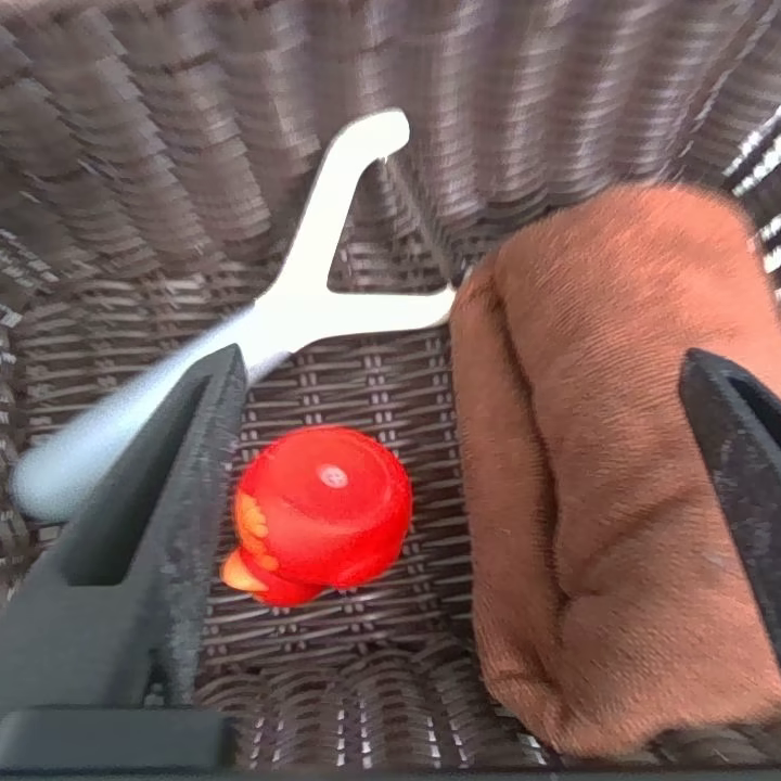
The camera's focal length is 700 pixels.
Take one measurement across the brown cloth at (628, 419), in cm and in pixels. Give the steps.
Actual size ~ 12.8 cm
Endpoints: (609, 191), (655, 735)
Size in the image = sqrt((655 - 609)**2 + (735 - 191)**2) = 546 px
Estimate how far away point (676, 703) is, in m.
0.137
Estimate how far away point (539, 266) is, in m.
0.177
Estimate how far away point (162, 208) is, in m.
0.202
